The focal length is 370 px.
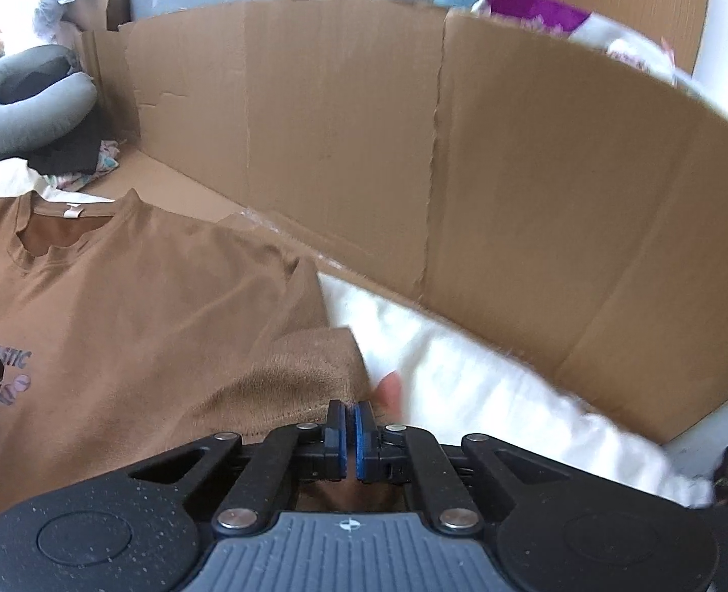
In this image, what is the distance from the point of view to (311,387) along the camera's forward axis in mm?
150

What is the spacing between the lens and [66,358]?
196 millimetres

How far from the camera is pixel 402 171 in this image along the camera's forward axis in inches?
8.91

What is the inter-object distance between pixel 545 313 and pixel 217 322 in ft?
0.675

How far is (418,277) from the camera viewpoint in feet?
0.875

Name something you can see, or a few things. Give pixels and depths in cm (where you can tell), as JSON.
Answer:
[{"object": "cardboard wall", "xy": [533, 204], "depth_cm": 17.1}, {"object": "grey neck pillow", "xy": [26, 107]}]

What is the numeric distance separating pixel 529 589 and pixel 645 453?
22.2 centimetres

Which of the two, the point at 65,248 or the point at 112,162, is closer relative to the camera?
the point at 65,248

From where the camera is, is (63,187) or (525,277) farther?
(63,187)

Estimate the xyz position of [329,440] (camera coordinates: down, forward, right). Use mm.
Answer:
(37, 92, -9)

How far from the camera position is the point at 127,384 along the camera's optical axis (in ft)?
0.622

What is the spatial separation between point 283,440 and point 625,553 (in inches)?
3.06

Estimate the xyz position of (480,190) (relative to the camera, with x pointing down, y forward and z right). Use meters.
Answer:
(-0.057, 0.188, 0.062)

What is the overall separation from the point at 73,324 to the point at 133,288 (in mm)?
56

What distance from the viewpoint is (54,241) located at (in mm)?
293

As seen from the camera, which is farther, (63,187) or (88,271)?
(63,187)

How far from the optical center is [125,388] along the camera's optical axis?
0.615ft

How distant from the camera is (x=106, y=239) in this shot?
0.282 meters
